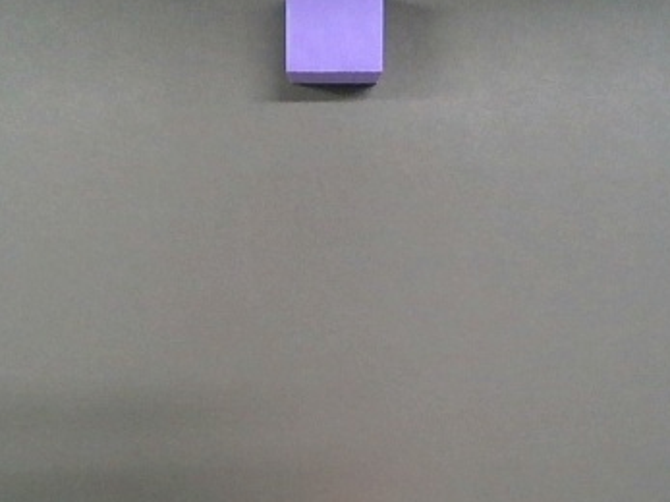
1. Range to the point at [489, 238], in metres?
0.556 metres
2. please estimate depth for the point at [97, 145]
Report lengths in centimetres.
54.9 centimetres
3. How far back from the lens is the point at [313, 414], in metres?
0.568 metres
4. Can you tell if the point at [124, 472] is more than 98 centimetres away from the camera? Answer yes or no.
No
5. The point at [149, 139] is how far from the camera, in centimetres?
54.9 centimetres
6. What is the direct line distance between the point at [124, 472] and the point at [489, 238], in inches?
13.2 inches
